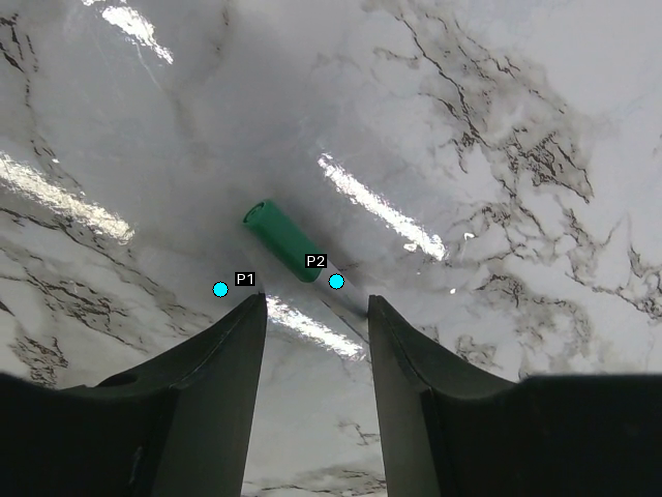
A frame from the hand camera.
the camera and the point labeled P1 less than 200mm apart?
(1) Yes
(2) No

1

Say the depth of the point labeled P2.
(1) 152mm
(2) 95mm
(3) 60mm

1

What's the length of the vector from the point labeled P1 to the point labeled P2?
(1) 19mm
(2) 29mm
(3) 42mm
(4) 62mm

3

